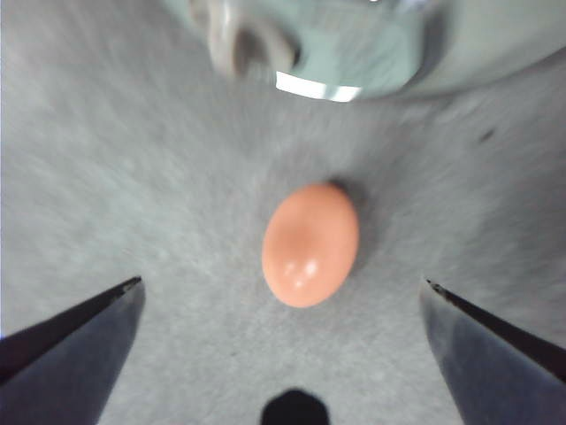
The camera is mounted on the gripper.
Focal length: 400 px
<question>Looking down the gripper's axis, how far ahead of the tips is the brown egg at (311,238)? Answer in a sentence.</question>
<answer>Along the gripper's pointing direction, the brown egg at (311,238) lies ahead of the fingertips by 4.4 cm.</answer>
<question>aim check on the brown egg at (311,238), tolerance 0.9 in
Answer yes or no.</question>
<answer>yes</answer>
